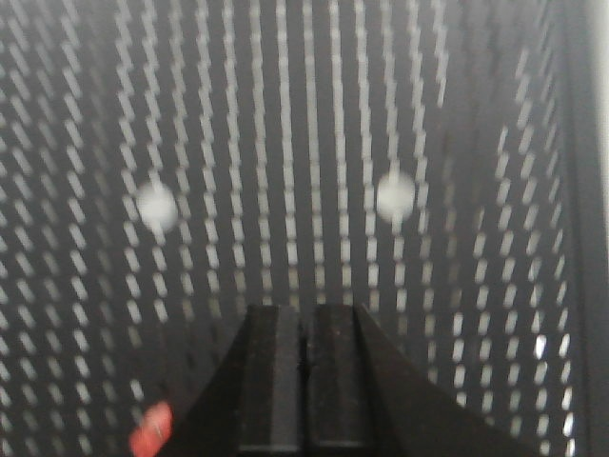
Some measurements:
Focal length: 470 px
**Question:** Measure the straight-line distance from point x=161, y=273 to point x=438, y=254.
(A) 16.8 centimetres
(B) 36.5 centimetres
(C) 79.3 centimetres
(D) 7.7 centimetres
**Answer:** A

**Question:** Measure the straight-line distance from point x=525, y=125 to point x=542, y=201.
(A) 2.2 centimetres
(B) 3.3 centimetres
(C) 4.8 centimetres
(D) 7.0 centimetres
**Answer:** C

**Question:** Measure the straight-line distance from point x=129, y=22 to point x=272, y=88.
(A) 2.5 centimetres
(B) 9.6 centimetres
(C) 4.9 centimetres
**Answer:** B

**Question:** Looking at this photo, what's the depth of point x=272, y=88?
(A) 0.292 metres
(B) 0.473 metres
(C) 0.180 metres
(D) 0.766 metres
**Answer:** A

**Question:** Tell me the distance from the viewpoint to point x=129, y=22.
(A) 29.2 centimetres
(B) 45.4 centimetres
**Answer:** A

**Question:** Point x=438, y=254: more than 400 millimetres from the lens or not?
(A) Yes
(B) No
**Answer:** B

